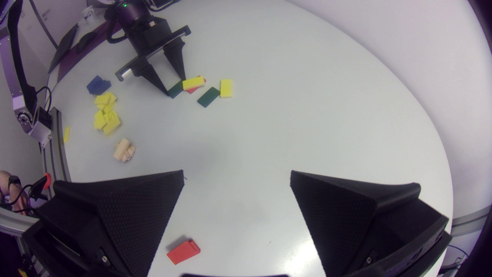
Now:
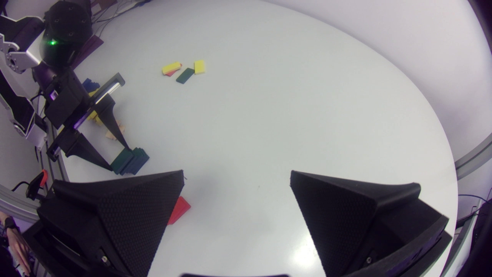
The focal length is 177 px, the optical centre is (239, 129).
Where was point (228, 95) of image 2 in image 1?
[256, 134]
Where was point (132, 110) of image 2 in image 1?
[144, 129]
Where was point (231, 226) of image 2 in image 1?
[238, 272]
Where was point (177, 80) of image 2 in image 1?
[198, 101]
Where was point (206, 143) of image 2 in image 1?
[225, 190]
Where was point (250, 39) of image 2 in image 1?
[286, 59]
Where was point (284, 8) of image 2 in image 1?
[324, 22]
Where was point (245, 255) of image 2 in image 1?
out of view
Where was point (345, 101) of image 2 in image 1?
[373, 155]
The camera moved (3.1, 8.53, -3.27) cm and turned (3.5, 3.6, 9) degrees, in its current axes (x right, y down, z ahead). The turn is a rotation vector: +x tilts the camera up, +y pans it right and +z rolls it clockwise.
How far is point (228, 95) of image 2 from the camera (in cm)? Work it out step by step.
Same point in image 1: (256, 134)
Lens distortion: small
Without the rotation = (256, 134) rotated by (-3.5, -3.6, -9) degrees = (246, 143)
Parallax in y = 143 - 95 = 48 px
Pixels from centre = 143 - 129 = 14 px
Depth = (focal length × move down - pixels from centre × move ahead) / parallax = (177 × 8.53 - 14 × (-3.27)) / 48 = (1509.81 - (-45.78)) / 48 = 1555.59 / 48 = 32.4 cm
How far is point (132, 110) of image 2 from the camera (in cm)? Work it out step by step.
Same point in image 1: (144, 129)
Lens distortion: too large to triangulate
Depth ≈ 31.4 cm
